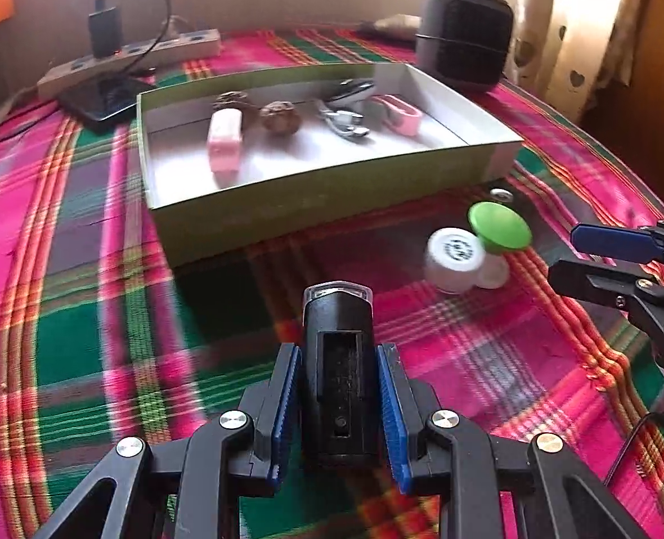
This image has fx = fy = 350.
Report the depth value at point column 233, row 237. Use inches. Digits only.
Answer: 6.0
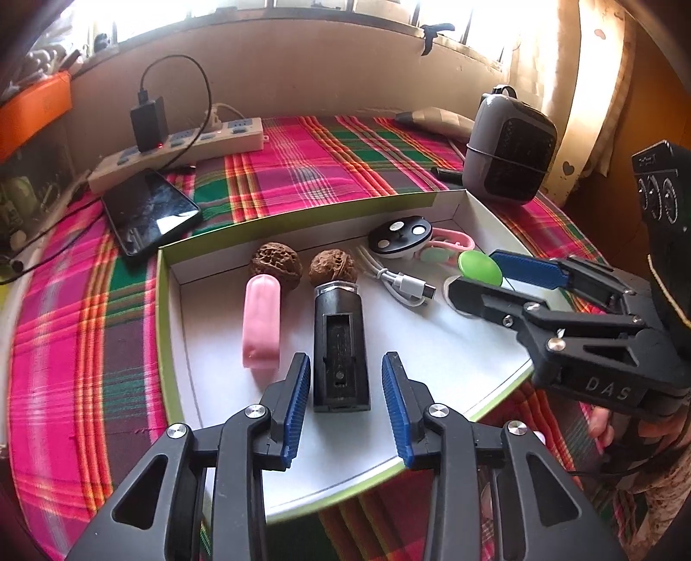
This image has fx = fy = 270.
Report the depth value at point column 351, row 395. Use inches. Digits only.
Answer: 4.3
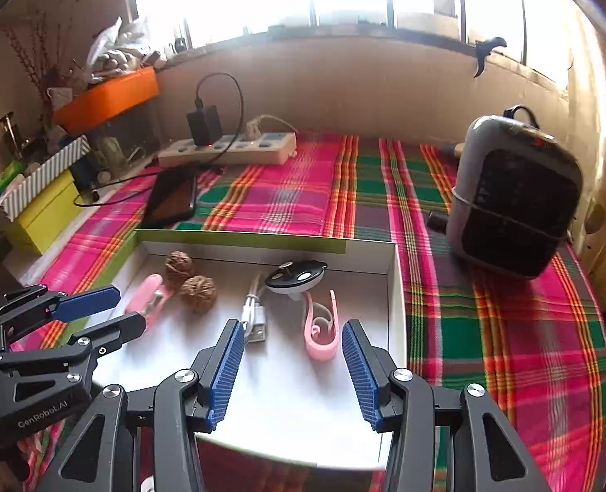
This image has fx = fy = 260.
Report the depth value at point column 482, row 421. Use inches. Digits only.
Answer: 1.9
